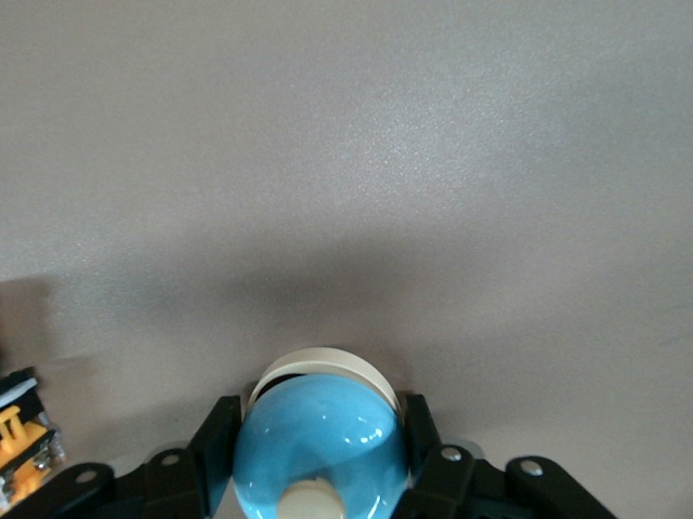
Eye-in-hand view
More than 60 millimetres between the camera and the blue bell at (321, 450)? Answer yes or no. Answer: yes
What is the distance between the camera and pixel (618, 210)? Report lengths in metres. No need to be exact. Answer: Roughly 0.15 metres.
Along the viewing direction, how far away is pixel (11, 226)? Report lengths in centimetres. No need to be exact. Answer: Somewhere near 15 centimetres.
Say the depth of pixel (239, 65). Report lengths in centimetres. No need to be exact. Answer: It's about 14 centimetres away.
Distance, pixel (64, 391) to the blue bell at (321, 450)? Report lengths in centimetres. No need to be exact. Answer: Just about 11 centimetres.
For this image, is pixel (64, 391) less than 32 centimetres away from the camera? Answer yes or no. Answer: yes
